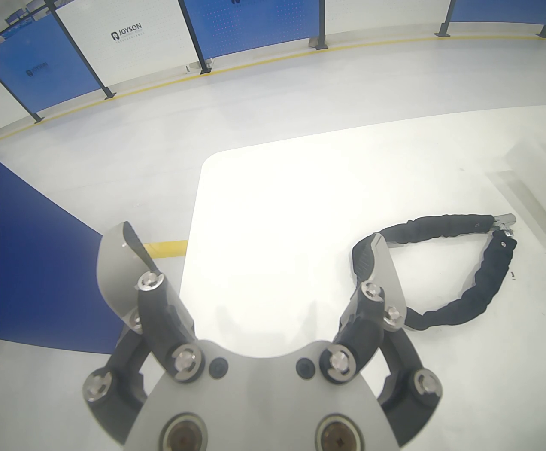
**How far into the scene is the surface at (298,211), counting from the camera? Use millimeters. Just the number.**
377

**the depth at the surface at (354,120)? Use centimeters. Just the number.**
158.2

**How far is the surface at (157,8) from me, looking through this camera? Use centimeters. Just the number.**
194.7

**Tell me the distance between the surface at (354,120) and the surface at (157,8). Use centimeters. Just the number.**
242.5

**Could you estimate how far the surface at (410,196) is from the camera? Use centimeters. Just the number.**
36.1

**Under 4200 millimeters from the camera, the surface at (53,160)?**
Yes

